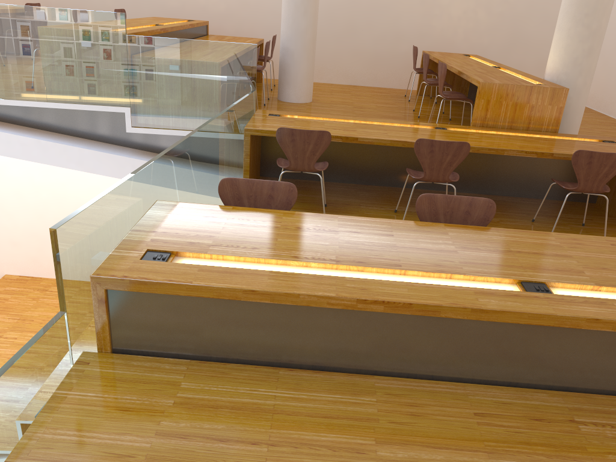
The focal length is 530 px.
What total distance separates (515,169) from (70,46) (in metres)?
3.98

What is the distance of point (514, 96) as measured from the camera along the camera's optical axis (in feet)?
15.1

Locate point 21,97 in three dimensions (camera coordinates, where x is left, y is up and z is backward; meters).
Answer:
(2.47, 1.15, -4.60)

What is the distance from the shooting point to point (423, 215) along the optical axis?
262cm

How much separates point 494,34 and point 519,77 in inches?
124

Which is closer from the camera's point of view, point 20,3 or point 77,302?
point 77,302

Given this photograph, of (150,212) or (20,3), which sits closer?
(150,212)

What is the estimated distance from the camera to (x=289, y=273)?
1935 mm

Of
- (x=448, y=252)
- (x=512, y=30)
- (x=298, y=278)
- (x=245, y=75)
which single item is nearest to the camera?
(x=298, y=278)

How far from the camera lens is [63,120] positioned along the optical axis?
4.92 metres

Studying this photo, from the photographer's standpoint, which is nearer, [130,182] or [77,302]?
[77,302]

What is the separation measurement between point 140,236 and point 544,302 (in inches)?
60.5

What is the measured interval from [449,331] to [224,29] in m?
7.13

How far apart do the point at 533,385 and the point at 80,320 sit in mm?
1681

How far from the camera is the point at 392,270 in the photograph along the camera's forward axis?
203 cm

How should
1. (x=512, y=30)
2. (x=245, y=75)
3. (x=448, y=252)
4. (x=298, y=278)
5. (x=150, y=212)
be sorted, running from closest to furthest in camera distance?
(x=298, y=278)
(x=448, y=252)
(x=150, y=212)
(x=245, y=75)
(x=512, y=30)

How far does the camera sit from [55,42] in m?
4.44

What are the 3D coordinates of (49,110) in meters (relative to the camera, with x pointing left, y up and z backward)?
(2.37, 1.10, -4.89)

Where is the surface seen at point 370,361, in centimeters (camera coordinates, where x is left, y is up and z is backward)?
(-23, -47, -192)

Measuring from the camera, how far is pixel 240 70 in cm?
457

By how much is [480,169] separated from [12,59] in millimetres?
4135

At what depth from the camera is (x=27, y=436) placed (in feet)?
5.11

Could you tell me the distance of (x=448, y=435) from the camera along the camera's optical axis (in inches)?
66.2
